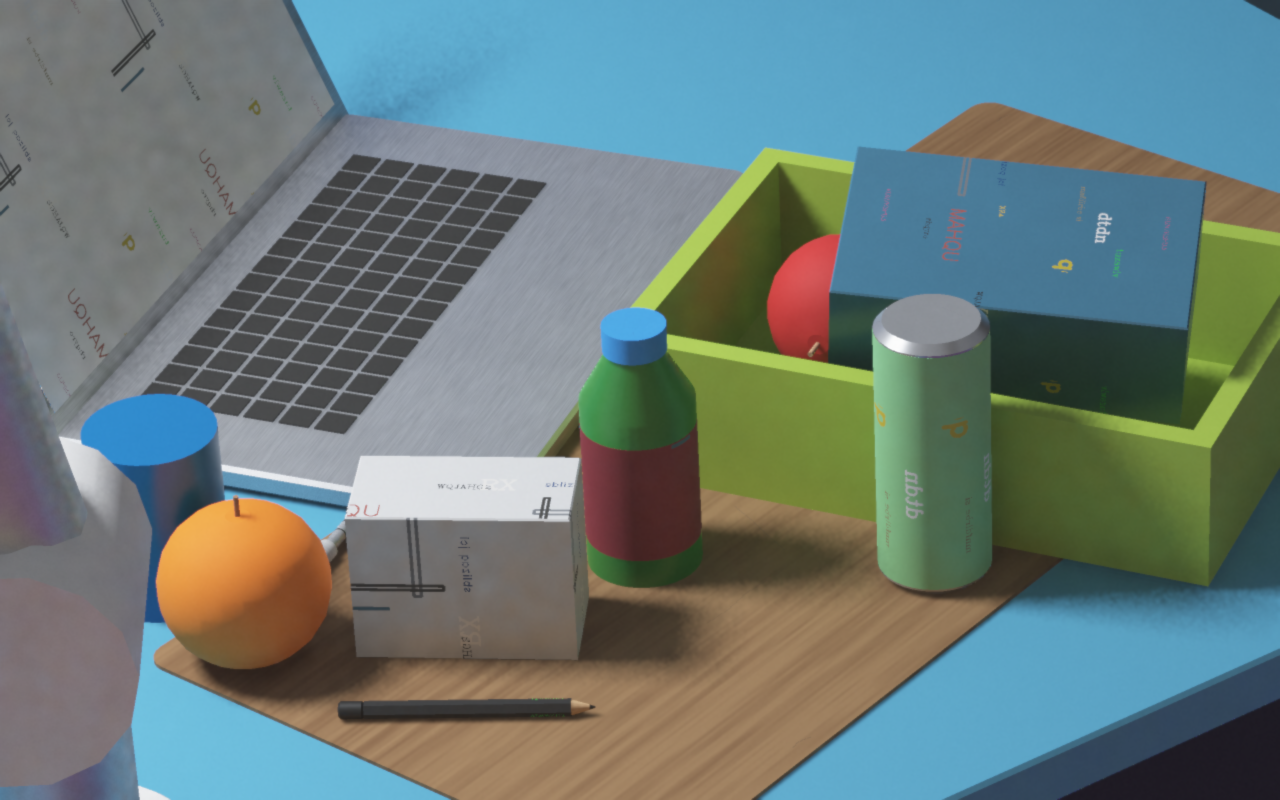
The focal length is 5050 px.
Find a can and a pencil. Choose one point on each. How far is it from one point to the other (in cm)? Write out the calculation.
Can: at (933, 443), depth ≈ 228.1 cm
Pencil: at (461, 708), depth ≈ 225.4 cm
Difference in the image plane ≈ 24.3 cm
Depth difference = 228.1 - 225.4 = 2.7 cm
Total distance = √(difference in the image plane² + depth difference²) = √(24.3² + 2.7²) = 24.4 cm
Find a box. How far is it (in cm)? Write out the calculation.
Location: (468, 557)
Opposite edges: (348, 556), (586, 559)
Span in the image = √((586 - 348)² + (559 - 556)²) = 238 px
Real span ≈ 10.9 cm
Depth = focal length · real span / span in the image = 5050 · 10.9 / 238 = 231.3 cm
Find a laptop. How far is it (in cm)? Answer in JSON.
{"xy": [303, 245], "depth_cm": 261.0}
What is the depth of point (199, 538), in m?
2.27
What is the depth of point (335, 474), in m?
2.42
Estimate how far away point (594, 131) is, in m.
2.73
